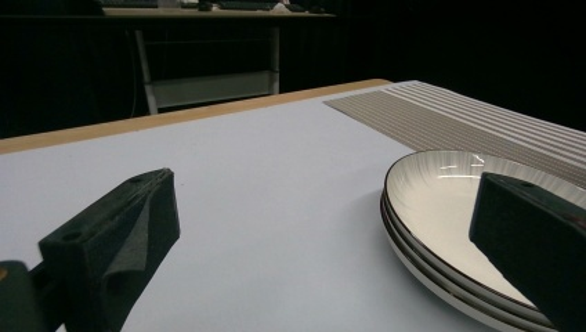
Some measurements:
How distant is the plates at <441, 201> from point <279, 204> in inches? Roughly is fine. It's about 6 inches.
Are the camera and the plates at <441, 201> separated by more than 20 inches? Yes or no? no
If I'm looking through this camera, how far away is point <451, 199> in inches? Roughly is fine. 11 inches.
